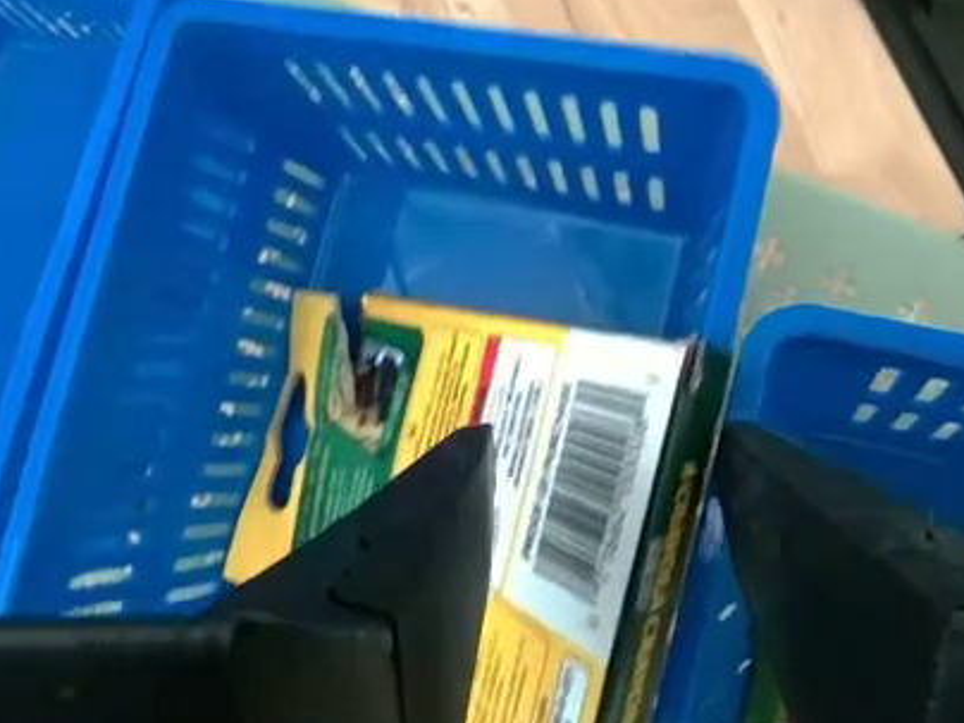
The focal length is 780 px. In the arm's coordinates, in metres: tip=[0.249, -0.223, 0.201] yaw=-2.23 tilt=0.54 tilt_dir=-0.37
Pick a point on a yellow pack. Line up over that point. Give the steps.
Yellow pack: at (597, 402)
Spot straight below the gripper: (609, 447)
Gap right in the image ≈ -0.002 m
Gap up in the image ≈ 0.006 m
Image right, in the arm's axes = (cos(yaw), sin(yaw)) = (cos(-2.23), sin(-2.23)) = (-0.612, -0.790)
Image up, in the arm's axes = (-sin(yaw), cos(yaw)) = (0.790, -0.612)
Move = gap right × image right + gap up × image up = -0.002 × (-0.612, -0.790) + 0.006 × (0.790, -0.612) = (0.006, -0.002) m
Target = tip + move = (0.249, -0.223) + (0.006, -0.002) = (0.255, -0.225) m
Length of the move = √(0.006² + (-0.002)²) = 0.006 m
Lined up to begin with (within 0.02 m)? 0.006 < 0.02, so yes
